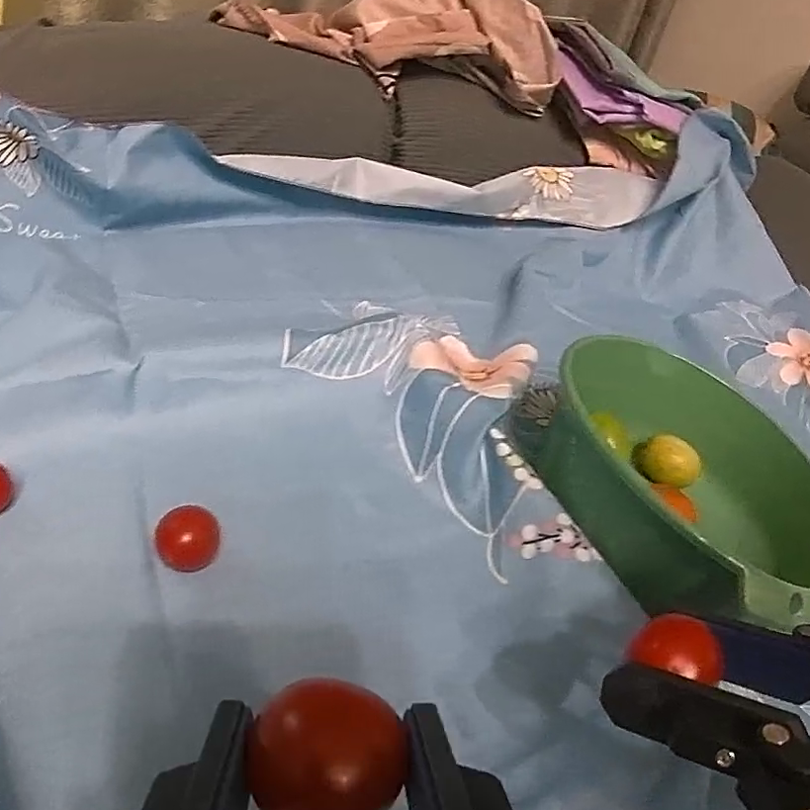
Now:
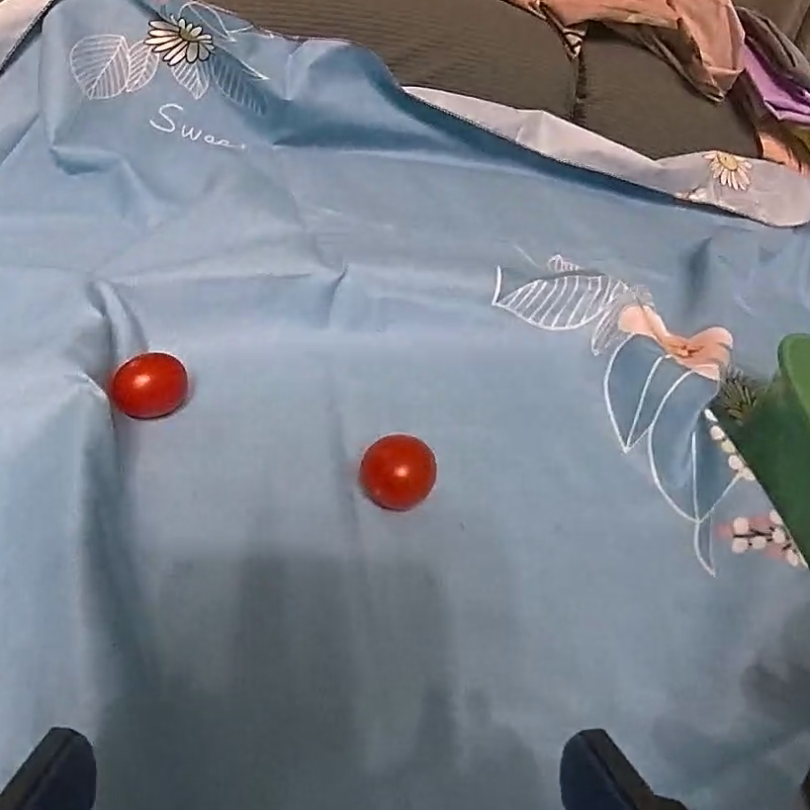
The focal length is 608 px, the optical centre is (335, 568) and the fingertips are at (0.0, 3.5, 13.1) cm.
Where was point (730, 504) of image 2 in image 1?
[519, 514]
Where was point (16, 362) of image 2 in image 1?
out of view
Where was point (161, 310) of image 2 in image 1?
out of view
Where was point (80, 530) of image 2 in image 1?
out of view
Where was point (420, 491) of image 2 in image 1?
[208, 552]
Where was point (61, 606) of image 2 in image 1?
out of view
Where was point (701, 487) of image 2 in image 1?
[493, 502]
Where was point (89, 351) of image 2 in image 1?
out of view
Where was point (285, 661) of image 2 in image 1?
[102, 713]
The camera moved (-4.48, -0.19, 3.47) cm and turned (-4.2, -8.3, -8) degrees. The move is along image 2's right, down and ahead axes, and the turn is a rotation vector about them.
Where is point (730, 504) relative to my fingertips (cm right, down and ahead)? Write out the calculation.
Same point in image 1: (519, 514)
Lens distortion: too large to triangulate
Depth: about 23.3 cm
Right of the camera: about 17.9 cm
Down from the camera: about -2.9 cm
From the fingertips = (right, down, depth) - fingertips = (17.9, -2.9, 23.3) - (0.0, 3.5, 13.1) = (17.9, -6.4, 10.2) cm
Is that point where the fingertips would close? no
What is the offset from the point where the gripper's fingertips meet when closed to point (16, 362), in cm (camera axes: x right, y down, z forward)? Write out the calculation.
Same point in image 1: out of view, so can't triangulate
Depth: about 19.5 cm
Right of the camera: about -11.9 cm
Down from the camera: about -7.7 cm
From the fingertips = (right, down, depth) - fingertips = (-11.9, -7.7, 19.5) - (0.0, 3.5, 13.1) = (-11.9, -11.2, 6.4) cm
Is that point where the fingertips would close? no
